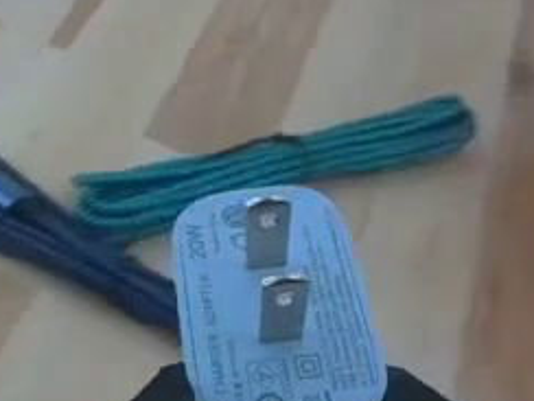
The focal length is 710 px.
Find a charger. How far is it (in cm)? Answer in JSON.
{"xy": [283, 351], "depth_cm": 10.1}
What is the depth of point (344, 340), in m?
0.101
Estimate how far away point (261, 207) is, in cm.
10.4
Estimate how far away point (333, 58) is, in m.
0.308
